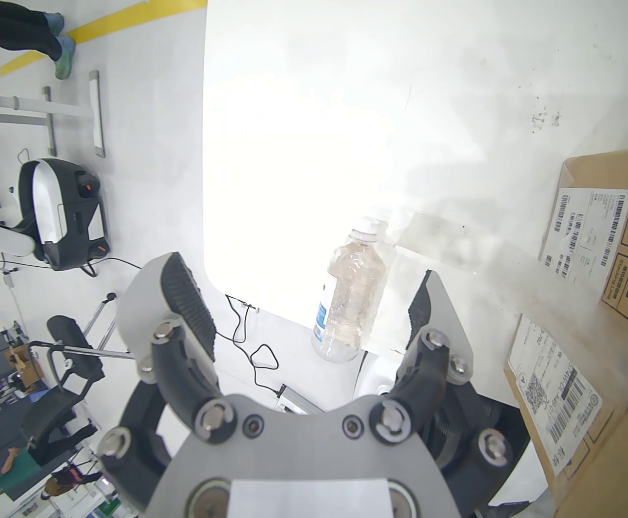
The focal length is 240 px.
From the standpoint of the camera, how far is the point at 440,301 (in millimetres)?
103

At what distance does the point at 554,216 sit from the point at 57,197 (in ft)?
6.418

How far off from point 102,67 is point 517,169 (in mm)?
1935

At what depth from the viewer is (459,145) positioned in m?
0.229

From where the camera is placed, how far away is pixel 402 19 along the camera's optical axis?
8.49 inches

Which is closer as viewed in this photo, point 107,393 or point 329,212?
point 329,212

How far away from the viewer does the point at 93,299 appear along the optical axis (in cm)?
184.4

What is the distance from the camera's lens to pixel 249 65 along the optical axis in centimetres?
29.0

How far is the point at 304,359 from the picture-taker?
1.178 meters

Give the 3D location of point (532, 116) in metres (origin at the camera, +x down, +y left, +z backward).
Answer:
(-0.134, -0.210, -0.198)

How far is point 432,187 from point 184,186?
1242 millimetres

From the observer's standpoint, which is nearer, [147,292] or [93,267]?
[147,292]

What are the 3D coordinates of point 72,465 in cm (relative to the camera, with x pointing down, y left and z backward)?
(348.7, 397.1, -346.3)

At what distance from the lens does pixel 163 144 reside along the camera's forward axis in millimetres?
1163

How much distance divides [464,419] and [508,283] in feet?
0.814

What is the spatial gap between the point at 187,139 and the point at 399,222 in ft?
3.941

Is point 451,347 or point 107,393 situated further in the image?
point 107,393

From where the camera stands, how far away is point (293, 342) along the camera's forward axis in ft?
3.854

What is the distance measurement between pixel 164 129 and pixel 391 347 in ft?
4.589

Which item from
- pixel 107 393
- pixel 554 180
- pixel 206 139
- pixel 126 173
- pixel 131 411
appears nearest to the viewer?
pixel 131 411

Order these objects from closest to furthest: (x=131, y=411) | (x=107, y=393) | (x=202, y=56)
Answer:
(x=131, y=411), (x=202, y=56), (x=107, y=393)

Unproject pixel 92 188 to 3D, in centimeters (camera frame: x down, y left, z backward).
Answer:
(-46.1, 134.9, -140.7)

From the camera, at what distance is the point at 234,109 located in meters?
0.315
